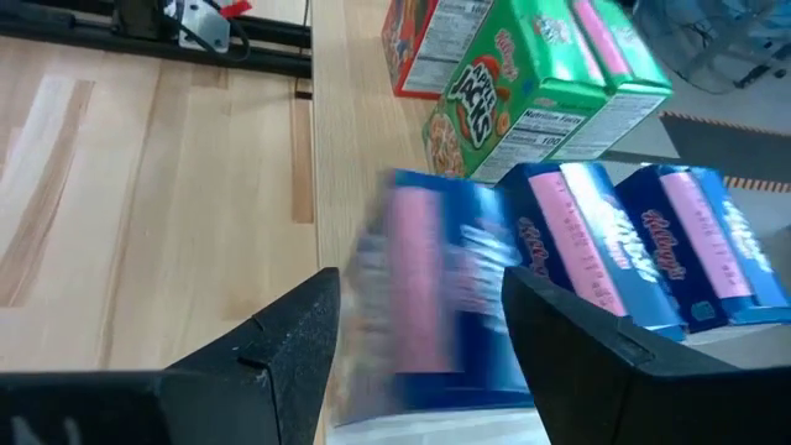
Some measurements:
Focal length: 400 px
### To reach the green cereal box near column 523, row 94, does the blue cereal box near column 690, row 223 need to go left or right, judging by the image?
left

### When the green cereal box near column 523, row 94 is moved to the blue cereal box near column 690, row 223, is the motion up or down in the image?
down

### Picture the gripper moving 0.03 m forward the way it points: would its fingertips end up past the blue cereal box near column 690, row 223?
no

